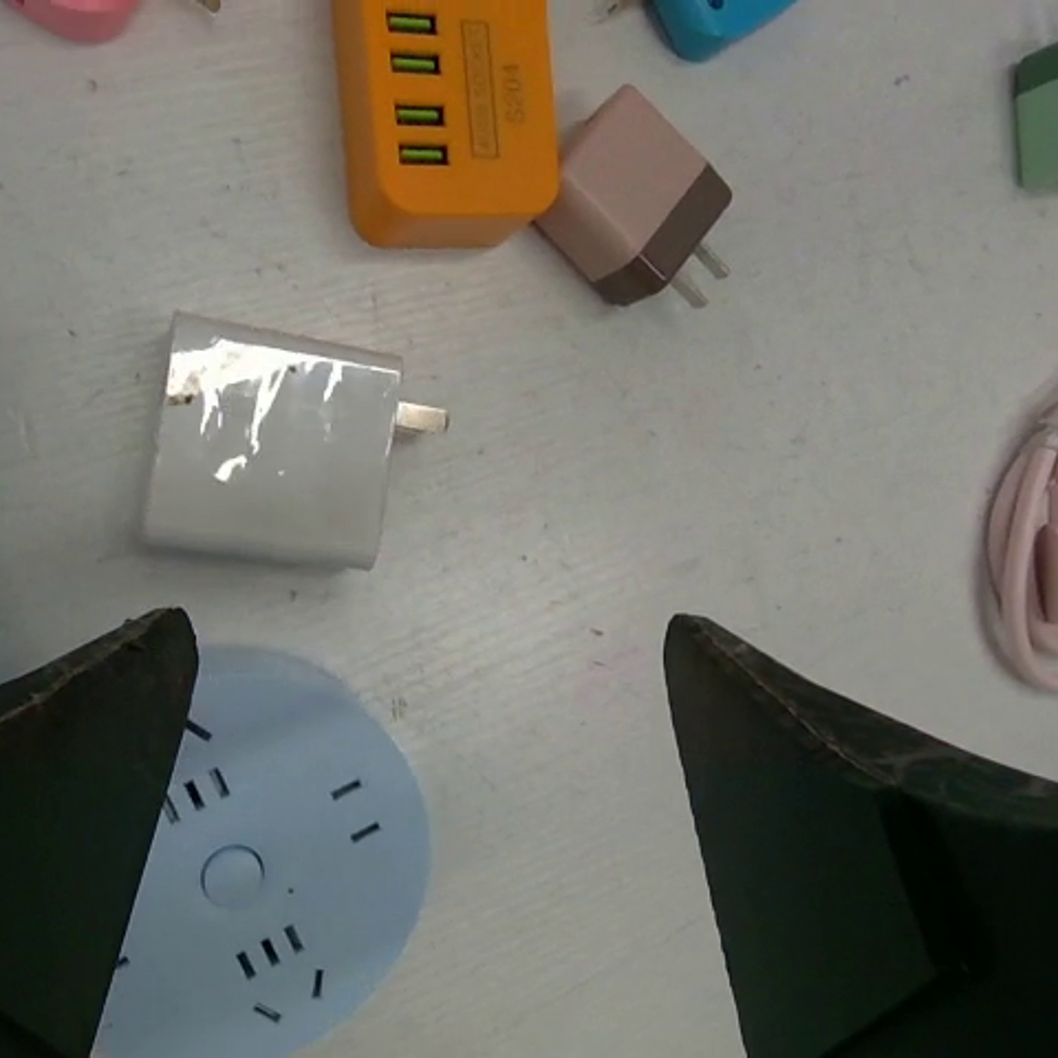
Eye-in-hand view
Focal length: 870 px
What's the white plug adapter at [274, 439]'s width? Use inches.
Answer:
Maybe 2.1 in.
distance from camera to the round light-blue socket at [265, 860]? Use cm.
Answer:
Its depth is about 21.2 cm.
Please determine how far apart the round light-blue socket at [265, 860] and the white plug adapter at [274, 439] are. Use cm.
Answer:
Just about 10.3 cm.
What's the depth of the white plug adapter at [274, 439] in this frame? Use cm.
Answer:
About 20.7 cm.
